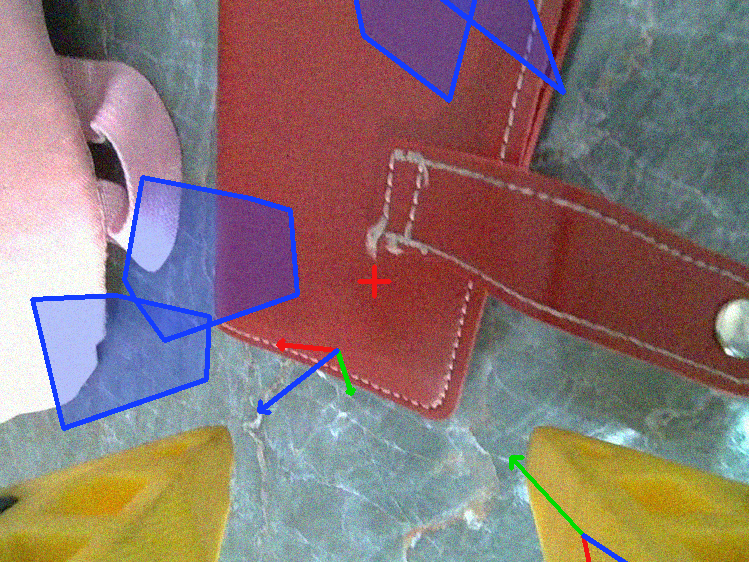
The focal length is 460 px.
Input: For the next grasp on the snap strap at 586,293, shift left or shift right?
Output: right
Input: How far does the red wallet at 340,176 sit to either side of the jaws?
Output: left: 0.009 metres
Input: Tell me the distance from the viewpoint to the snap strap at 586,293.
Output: 0.075 metres
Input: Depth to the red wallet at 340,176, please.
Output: 0.098 metres
